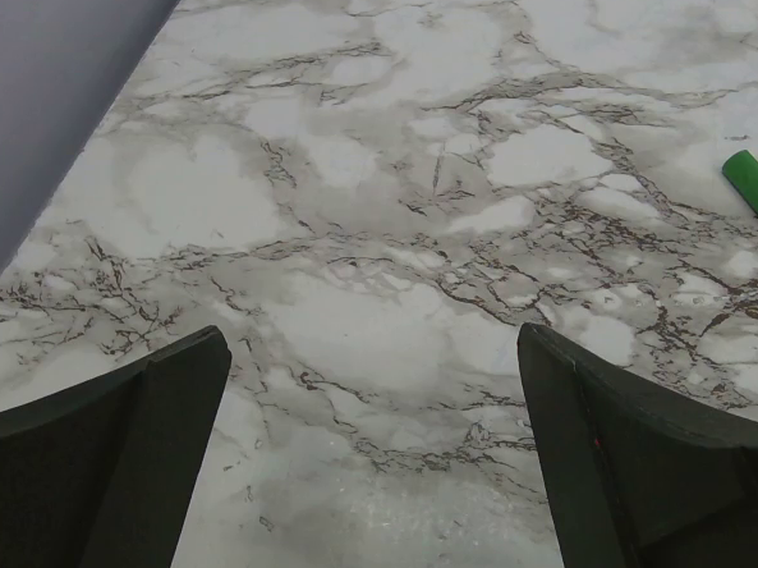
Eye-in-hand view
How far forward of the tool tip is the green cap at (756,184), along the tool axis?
82 mm

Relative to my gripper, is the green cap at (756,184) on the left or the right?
Right

